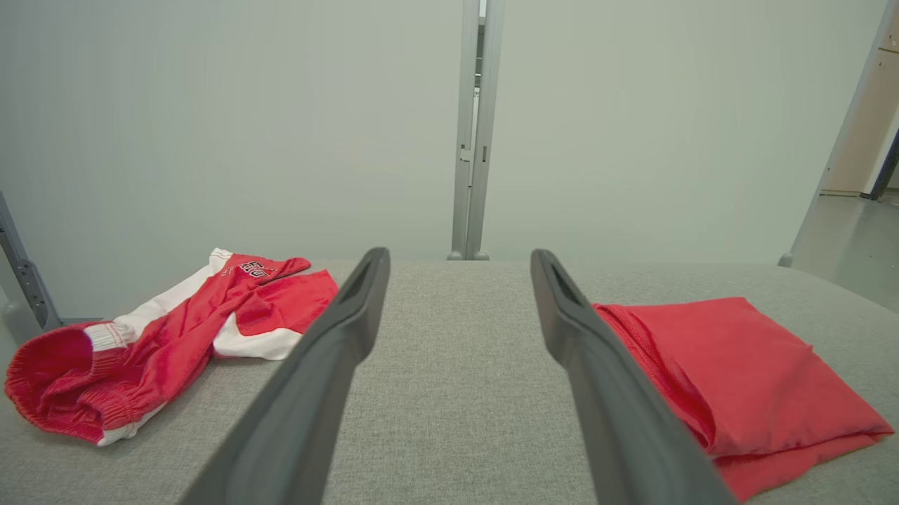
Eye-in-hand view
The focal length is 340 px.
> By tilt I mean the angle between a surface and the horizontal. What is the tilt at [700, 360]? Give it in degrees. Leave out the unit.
4
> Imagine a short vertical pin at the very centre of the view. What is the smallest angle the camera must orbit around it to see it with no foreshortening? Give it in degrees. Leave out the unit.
27
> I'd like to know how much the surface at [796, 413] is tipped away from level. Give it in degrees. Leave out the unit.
22
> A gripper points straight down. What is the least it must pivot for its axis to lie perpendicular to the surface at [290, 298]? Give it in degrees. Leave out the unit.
5
